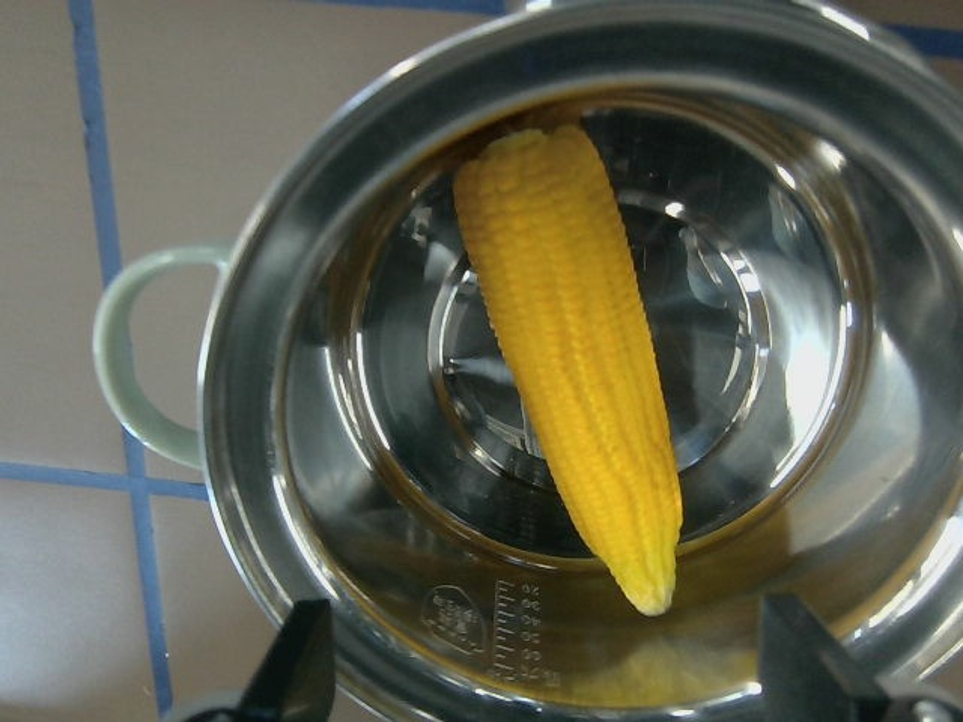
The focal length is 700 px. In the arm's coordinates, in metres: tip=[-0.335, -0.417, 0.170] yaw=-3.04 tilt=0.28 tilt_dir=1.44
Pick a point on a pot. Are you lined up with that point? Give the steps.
Pot: pixel (780, 146)
Going straight down, the gripper lands at: (537, 439)
Gap right in the picture: about 0.075 m
Gap up in the picture: about 0.096 m
Picture right, in the arm's axes = (cos(yaw), sin(yaw)) = (cos(-3.04), sin(-3.04)) = (-0.995, -0.101)
Picture up, in the arm's axes = (-sin(yaw), cos(yaw)) = (0.101, -0.995)
Move = gap right * picture right + gap up * picture up = 0.075 * (-0.995, -0.101) + 0.096 * (0.101, -0.995) = (-0.065, -0.103) m
New position = tip + move = (-0.335, -0.417) + (-0.065, -0.103) = (-0.400, -0.520) m
Length of the move = sqrt((-0.065)^2 + (-0.103)^2) = 0.122 m
Lined up (within 0.02 m)? 0.122 >= 0.02, so no
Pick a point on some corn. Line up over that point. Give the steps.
Corn: pixel (539, 221)
Going straight down, the gripper lands at: (537, 439)
Gap right in the picture: about 0.000 m
Gap up in the picture: about 0.076 m
Picture right, in the arm's axes = (cos(yaw), sin(yaw)) = (cos(-3.04), sin(-3.04)) = (-0.995, -0.101)
Picture up, in the arm's axes = (-sin(yaw), cos(yaw)) = (0.101, -0.995)
Move = gap right * picture right + gap up * picture up = 0.000 * (-0.995, -0.101) + 0.076 * (0.101, -0.995) = (0.008, -0.076) m
New position = tip + move = (-0.335, -0.417) + (0.008, -0.076) = (-0.327, -0.493) m
Length of the move = sqrt(0.008^2 + (-0.076)^2) = 0.076 m
Already lined up (within 0.02 m)? 0.076 >= 0.02, so no
